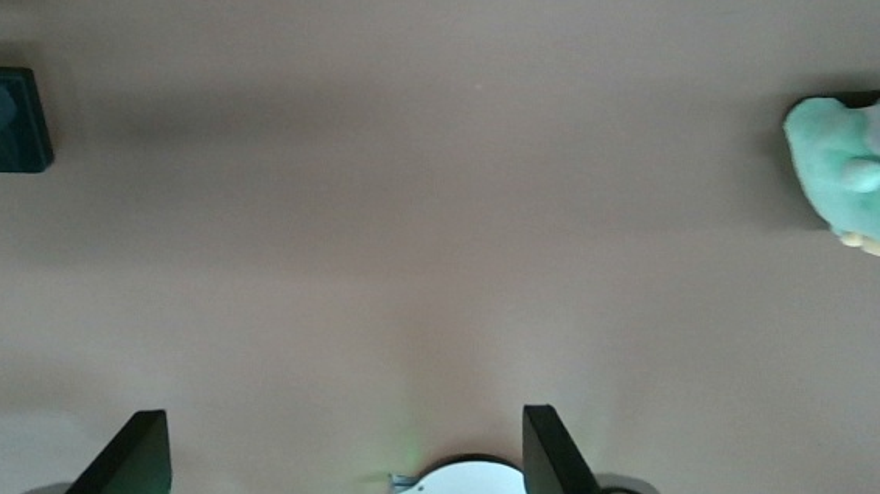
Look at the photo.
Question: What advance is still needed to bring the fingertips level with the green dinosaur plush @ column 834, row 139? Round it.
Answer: 26 centimeters

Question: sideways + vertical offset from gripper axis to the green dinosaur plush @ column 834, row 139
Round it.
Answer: right by 33 centimeters, then up by 7 centimeters

